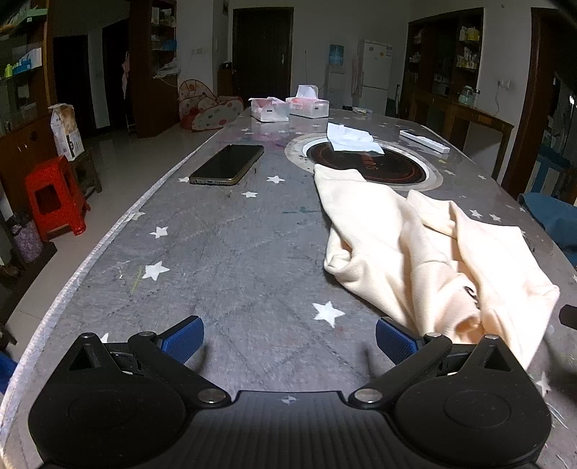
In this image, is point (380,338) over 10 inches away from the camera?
No.
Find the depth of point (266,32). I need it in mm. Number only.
3431
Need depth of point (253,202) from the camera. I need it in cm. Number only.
32.6
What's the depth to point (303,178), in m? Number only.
0.391
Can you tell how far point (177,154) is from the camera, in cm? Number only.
242.6
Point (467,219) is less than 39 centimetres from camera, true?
Yes.
